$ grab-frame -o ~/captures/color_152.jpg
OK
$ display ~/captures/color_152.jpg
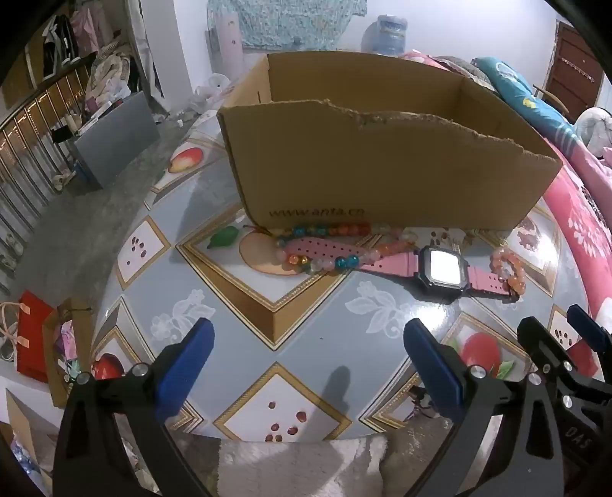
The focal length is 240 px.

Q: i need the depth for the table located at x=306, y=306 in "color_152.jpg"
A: About 16.6 centimetres.
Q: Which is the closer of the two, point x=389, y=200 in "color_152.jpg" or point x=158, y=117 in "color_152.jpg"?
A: Point x=389, y=200 in "color_152.jpg".
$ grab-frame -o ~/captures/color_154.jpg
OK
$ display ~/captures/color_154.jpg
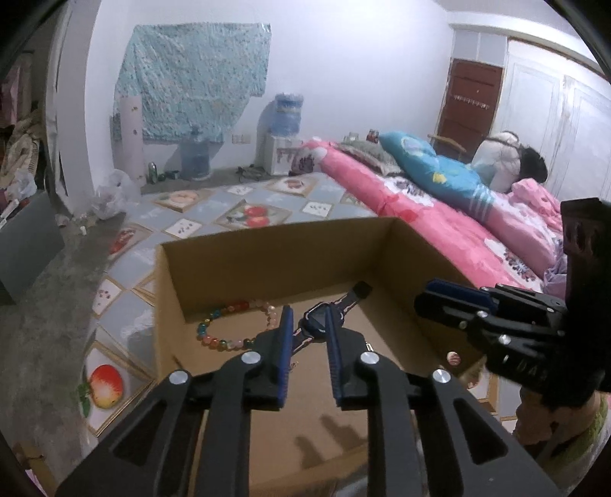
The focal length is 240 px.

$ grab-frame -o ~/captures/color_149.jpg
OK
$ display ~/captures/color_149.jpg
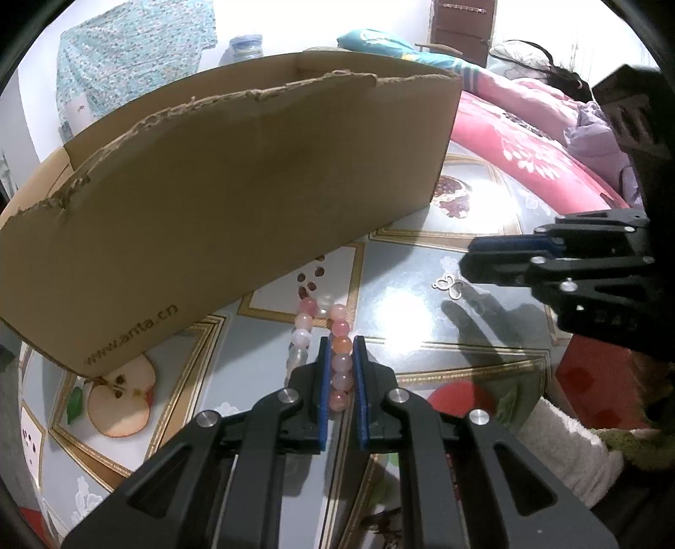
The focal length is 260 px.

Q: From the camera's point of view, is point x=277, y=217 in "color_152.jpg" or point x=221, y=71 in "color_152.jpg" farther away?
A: Point x=221, y=71 in "color_152.jpg".
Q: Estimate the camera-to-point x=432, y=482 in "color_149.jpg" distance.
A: About 4.4 centimetres.
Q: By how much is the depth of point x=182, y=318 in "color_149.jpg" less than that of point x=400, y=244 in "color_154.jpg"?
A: 18.1 centimetres.
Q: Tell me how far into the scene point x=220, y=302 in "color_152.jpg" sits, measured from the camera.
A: About 16.8 centimetres.
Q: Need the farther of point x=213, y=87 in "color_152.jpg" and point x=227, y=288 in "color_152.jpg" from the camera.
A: Point x=213, y=87 in "color_152.jpg".
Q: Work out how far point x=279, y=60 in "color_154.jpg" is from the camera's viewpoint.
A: About 147.3 centimetres.
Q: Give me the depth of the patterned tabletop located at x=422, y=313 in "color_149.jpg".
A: About 14.4 centimetres.
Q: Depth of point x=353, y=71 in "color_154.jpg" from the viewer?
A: About 170.5 centimetres.
